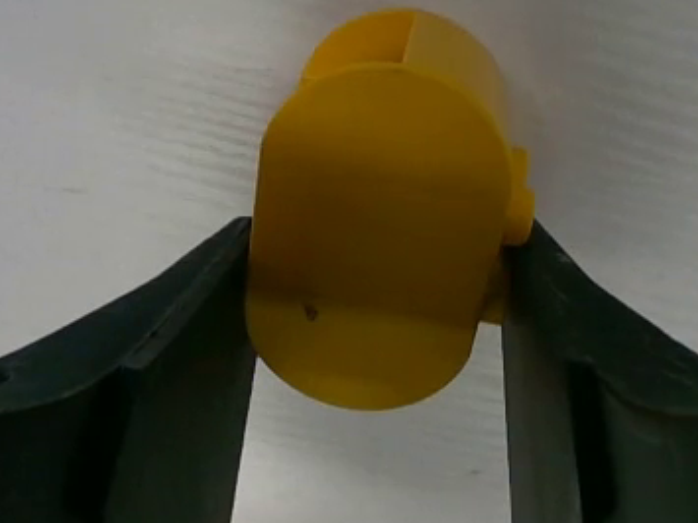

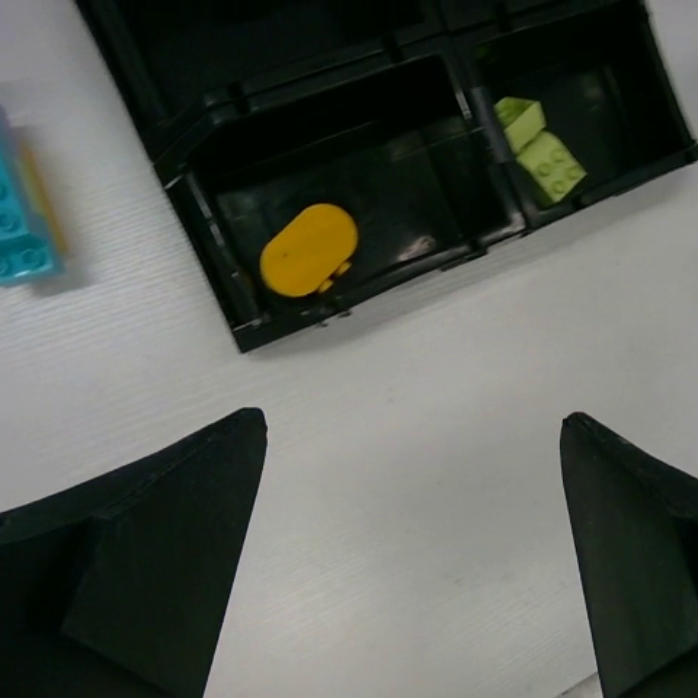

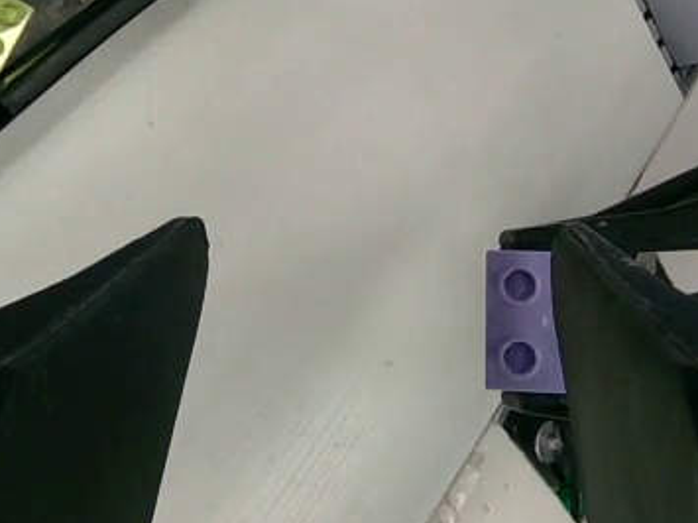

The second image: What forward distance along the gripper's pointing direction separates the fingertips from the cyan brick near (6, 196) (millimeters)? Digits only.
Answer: 155
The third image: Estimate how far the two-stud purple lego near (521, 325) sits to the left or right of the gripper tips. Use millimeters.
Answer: right by 33
